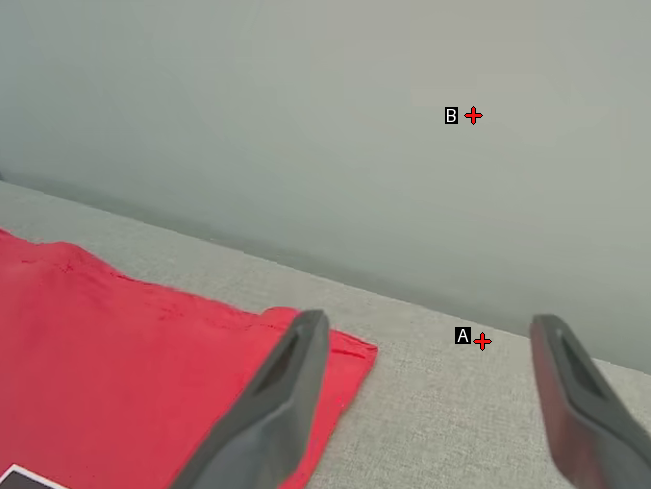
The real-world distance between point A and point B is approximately 21 cm.
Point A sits 38 cm from the camera.
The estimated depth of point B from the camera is 46 cm.
